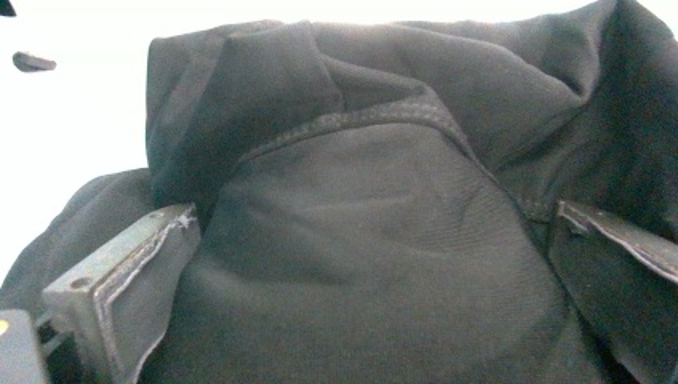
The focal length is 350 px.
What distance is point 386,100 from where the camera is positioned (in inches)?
3.66

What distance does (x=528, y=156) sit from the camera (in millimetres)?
95

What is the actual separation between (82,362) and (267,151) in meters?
0.058

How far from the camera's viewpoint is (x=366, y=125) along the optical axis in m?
0.092

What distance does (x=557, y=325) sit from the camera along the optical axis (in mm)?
77

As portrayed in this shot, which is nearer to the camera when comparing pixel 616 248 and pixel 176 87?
pixel 616 248

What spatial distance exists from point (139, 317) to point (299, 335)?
1.24 inches

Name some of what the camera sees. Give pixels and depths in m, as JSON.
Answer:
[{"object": "black garment", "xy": [360, 223], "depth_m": 0.083}]

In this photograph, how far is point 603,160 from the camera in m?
0.089

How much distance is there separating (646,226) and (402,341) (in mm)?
64

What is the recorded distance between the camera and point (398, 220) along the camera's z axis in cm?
8.4

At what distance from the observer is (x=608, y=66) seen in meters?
0.089

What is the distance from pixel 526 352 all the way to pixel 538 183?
4.3 centimetres

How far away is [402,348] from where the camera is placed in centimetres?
7.4

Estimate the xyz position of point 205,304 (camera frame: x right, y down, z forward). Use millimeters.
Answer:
(-30, 25, 78)

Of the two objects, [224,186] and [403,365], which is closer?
[403,365]

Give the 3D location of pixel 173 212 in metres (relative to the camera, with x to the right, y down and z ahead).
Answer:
(-0.039, 0.005, 0.082)
